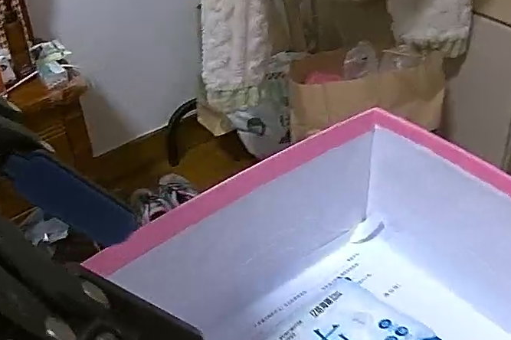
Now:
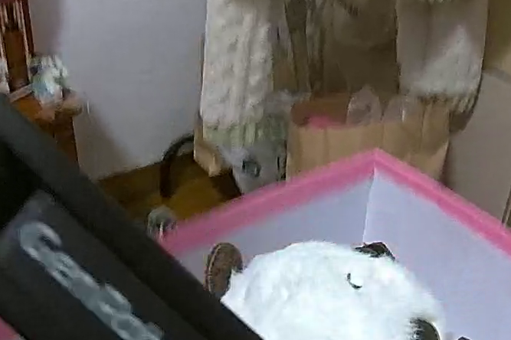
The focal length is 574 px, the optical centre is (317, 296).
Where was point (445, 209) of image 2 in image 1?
[442, 155]
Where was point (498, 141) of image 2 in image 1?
[493, 82]
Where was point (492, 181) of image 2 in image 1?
[491, 119]
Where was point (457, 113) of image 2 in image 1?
[451, 58]
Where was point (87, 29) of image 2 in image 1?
[83, 9]
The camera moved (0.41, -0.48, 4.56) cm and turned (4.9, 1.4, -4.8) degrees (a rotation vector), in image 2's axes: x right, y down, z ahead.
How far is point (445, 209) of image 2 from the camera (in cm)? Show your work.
Same point in image 1: (442, 155)
Lens distortion: too large to triangulate
Estimated depth ≈ 28.2 cm
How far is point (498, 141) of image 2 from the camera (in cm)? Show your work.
Same point in image 1: (493, 82)
Lens distortion: too large to triangulate
Estimated depth ≈ 112.3 cm
